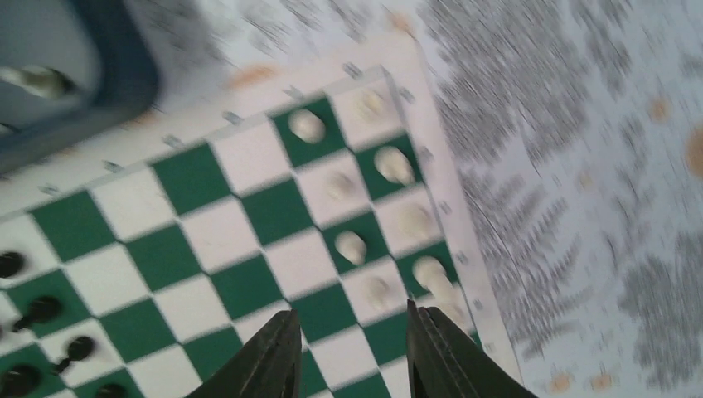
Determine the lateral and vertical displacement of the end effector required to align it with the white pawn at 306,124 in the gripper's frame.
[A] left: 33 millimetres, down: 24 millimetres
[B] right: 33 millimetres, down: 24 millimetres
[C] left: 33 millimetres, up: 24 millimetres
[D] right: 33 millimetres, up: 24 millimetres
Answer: [C] left: 33 millimetres, up: 24 millimetres
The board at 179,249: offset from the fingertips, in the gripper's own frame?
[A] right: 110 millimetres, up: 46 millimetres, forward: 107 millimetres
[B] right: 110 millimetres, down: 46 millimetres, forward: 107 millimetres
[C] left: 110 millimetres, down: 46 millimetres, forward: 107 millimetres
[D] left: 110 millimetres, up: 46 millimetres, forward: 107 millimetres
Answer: [C] left: 110 millimetres, down: 46 millimetres, forward: 107 millimetres
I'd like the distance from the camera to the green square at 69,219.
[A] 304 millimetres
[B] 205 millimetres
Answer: [B] 205 millimetres
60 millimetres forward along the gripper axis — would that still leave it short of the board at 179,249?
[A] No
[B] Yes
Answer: [B] Yes
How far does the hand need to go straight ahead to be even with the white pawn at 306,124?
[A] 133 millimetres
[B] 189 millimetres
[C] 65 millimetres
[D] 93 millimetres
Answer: [A] 133 millimetres
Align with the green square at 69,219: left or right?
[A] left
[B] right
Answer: [A] left
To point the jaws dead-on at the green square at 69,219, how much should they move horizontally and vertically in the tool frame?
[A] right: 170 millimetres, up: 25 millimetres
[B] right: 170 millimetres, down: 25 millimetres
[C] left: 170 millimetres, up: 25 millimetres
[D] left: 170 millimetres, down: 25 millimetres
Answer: [D] left: 170 millimetres, down: 25 millimetres
